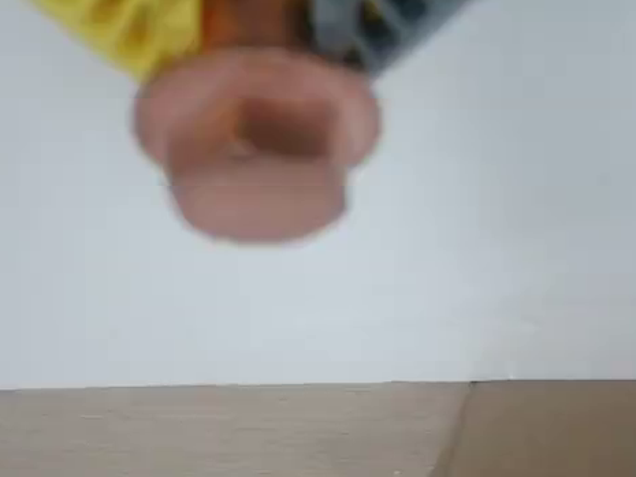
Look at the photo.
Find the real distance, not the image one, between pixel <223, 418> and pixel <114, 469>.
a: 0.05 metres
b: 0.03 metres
a: 0.05 metres
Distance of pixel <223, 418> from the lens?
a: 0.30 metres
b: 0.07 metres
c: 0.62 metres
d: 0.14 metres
a: 0.30 metres
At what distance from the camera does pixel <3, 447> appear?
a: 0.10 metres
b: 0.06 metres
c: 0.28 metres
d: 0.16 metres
c: 0.28 metres
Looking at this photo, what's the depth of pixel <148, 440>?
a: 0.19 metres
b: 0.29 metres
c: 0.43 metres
b: 0.29 metres
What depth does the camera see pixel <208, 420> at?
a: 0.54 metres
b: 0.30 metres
b: 0.30 metres
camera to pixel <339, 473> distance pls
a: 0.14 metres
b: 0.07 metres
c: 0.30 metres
c: 0.30 metres
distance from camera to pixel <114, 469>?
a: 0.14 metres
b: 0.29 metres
b: 0.29 metres
